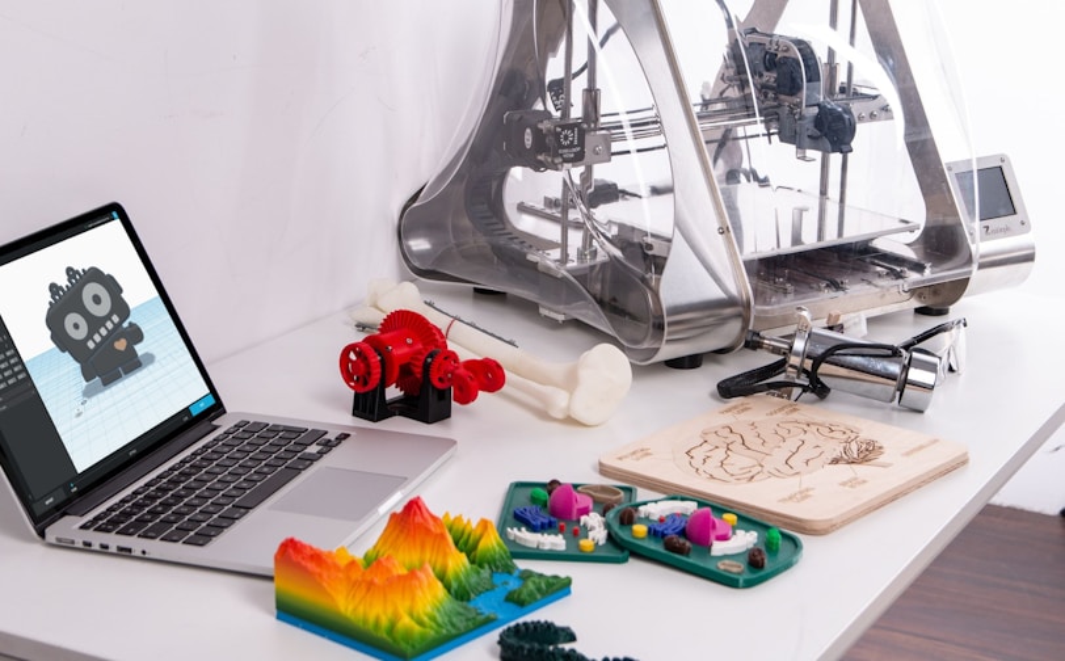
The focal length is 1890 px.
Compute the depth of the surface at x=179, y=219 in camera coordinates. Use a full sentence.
Seen from the camera, the surface at x=179, y=219 lies at a depth of 181.3 centimeters.

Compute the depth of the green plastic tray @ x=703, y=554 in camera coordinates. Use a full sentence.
Seen from the camera, the green plastic tray @ x=703, y=554 lies at a depth of 143.6 centimeters.

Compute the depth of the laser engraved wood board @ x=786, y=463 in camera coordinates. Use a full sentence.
Seen from the camera, the laser engraved wood board @ x=786, y=463 lies at a depth of 159.7 centimeters.

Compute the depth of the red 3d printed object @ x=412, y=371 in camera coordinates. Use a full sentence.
Seen from the camera, the red 3d printed object @ x=412, y=371 lies at a depth of 168.1 centimeters.

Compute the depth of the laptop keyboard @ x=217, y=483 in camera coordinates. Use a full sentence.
Seen from the camera, the laptop keyboard @ x=217, y=483 lies at a depth of 152.9 centimeters.

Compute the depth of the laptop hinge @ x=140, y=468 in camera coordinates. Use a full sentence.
Seen from the camera, the laptop hinge @ x=140, y=468 lies at a depth of 155.0 centimeters.

